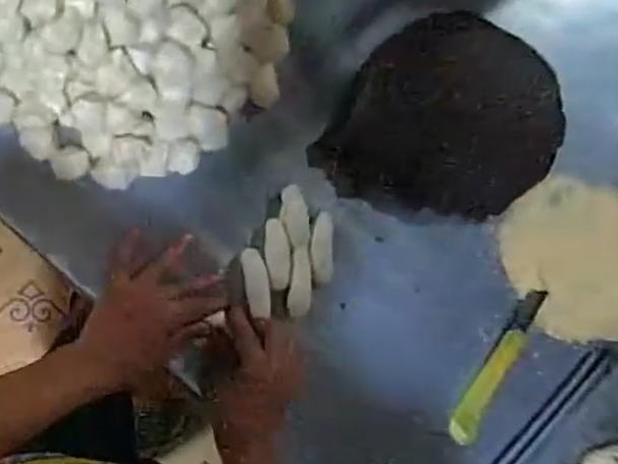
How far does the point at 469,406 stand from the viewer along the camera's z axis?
0.69m

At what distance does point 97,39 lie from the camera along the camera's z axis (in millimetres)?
546

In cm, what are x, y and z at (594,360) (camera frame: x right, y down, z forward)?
(29.2, 14.1, 71.4)

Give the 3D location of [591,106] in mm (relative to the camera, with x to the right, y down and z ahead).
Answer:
(312, -137, 813)

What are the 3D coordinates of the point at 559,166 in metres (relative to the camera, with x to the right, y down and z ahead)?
(0.293, -0.073, 0.844)

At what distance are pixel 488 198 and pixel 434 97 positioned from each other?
0.12 meters

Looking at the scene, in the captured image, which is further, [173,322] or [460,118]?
[460,118]

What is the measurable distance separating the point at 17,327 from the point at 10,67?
884 mm

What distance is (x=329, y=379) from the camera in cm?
67.4

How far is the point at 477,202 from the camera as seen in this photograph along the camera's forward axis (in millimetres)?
687

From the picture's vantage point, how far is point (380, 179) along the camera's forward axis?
0.69 meters

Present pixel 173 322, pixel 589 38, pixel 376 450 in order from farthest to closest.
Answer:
pixel 589 38 → pixel 376 450 → pixel 173 322

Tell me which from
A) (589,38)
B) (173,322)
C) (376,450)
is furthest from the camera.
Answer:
(589,38)

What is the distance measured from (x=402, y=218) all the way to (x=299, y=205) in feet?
0.38

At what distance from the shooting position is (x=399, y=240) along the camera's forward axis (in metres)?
0.69

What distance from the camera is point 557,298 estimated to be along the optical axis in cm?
72.8

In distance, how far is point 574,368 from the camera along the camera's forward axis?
2.321ft

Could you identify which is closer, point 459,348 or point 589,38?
point 459,348

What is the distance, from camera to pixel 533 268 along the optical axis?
736 mm

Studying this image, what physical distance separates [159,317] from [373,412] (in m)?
0.26

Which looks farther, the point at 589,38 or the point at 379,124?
the point at 589,38

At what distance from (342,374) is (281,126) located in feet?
0.89

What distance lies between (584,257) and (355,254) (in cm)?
24.3
